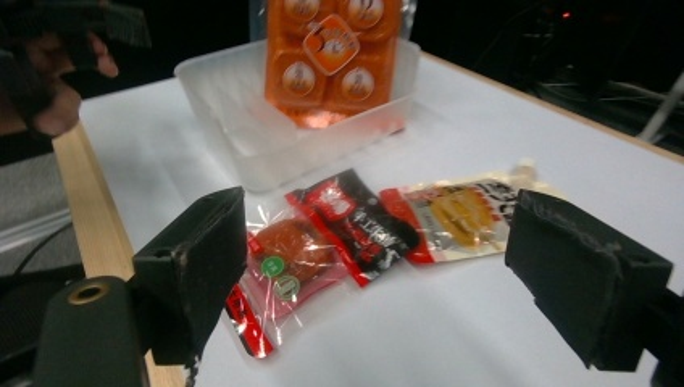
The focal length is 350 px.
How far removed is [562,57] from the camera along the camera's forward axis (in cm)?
185.4

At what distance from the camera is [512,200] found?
31.8 cm

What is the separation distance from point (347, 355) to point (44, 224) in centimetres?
137.7

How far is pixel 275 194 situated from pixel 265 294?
0.396ft

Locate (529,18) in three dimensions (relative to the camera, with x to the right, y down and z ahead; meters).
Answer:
(0.797, -0.737, 1.470)

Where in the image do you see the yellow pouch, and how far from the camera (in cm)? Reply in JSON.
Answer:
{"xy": [467, 213], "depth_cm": 29.9}

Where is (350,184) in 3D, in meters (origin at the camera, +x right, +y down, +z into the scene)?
(0.009, -0.008, 0.322)

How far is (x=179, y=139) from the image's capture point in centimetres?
41.9

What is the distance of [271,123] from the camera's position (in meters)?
0.336

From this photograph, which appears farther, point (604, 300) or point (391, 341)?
point (391, 341)

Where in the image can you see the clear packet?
(281, 258)

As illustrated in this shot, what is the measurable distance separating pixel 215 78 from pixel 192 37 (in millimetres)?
779

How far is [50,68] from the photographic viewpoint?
0.278 meters

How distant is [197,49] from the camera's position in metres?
1.053

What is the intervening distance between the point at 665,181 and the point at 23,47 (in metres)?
0.575

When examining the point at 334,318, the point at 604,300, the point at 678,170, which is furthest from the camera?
the point at 678,170

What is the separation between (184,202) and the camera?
0.341 meters

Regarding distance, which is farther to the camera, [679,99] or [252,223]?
[679,99]

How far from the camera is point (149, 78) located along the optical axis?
1097 mm
